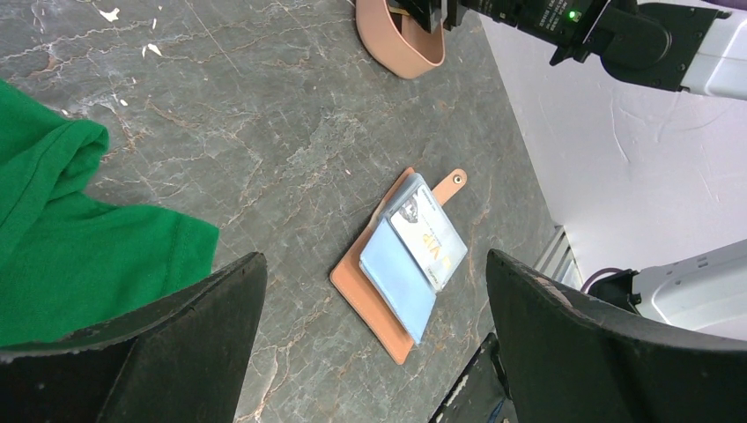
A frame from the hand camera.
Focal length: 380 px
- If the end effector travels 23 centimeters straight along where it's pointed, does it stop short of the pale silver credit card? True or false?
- False.
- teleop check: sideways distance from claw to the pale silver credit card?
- Right 4.1 centimeters.
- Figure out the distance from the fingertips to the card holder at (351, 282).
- Roughly 14.6 centimeters.
